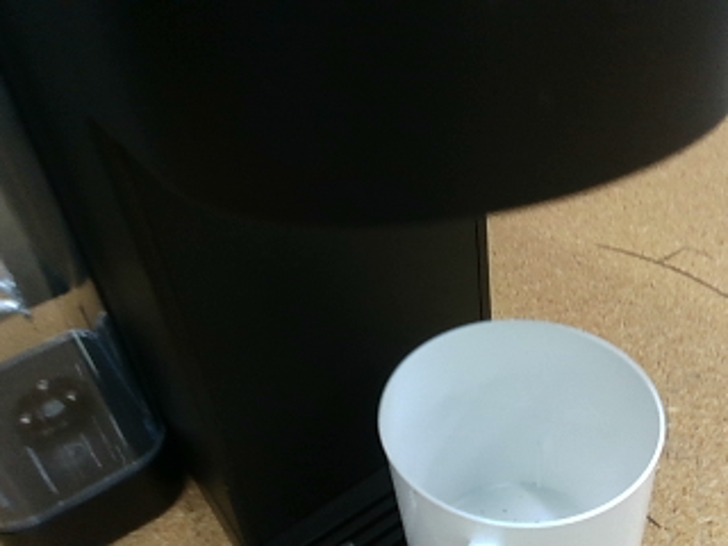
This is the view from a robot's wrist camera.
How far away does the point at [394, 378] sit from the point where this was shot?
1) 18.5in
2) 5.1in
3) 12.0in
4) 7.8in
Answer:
4) 7.8in
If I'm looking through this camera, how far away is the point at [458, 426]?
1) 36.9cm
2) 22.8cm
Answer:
2) 22.8cm
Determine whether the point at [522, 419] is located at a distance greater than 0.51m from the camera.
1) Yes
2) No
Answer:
2) No
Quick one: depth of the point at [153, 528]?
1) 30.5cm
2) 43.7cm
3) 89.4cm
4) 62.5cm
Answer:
1) 30.5cm
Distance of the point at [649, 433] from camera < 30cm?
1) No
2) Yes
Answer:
2) Yes
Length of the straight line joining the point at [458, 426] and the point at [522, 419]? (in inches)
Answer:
0.8in
